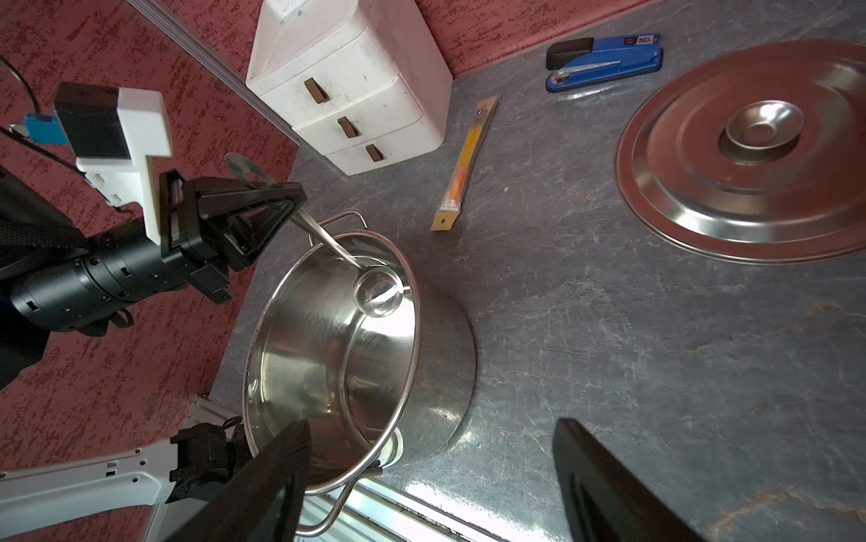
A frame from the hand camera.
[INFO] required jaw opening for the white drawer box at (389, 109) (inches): 2.8
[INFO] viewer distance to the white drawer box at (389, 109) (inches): 20.4
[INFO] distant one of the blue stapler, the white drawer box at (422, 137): white drawer box
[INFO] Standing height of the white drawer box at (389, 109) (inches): 5.3
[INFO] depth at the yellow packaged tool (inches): 20.2
